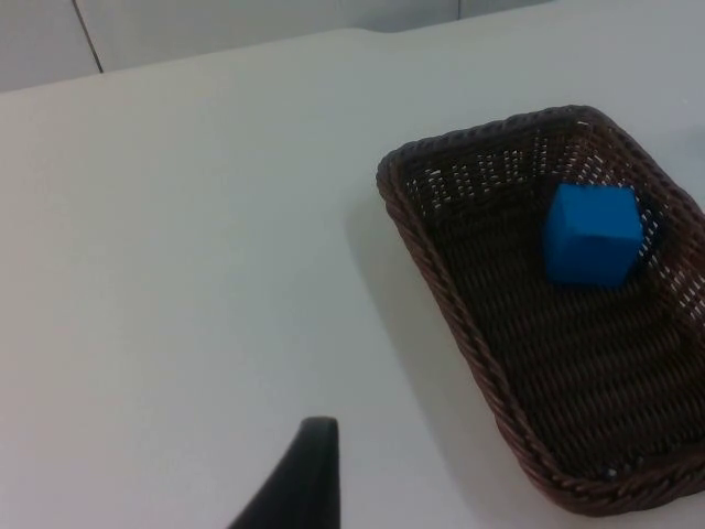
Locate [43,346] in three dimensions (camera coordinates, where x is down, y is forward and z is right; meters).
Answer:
(0.050, 0.484, -0.222)

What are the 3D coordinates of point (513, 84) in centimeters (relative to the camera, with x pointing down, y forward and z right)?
(-18.8, 66.5, 15.4)

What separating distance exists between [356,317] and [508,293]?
0.363 feet

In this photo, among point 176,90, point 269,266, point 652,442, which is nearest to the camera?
point 652,442

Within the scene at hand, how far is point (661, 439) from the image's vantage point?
410 mm

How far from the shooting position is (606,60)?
68.4 centimetres

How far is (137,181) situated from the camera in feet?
1.957

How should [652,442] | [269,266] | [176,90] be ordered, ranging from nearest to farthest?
[652,442] → [269,266] → [176,90]

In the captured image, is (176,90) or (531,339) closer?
(531,339)

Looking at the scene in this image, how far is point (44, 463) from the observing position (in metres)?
0.427

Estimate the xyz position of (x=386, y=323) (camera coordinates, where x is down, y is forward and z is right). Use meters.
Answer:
(0.034, 0.483, 0.021)

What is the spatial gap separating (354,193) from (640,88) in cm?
30.3

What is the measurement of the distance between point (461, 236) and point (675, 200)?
15.0 cm

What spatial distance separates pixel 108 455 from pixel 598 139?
0.414 m

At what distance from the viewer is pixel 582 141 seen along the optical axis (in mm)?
530

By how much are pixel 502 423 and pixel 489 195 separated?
23.0cm

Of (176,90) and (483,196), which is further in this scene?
(176,90)

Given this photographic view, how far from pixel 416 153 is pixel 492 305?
0.413 ft

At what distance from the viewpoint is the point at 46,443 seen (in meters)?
0.435

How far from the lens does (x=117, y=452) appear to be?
1.407 feet

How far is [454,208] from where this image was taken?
0.534 m

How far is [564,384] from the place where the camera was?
0.438 metres

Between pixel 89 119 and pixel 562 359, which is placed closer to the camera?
pixel 562 359
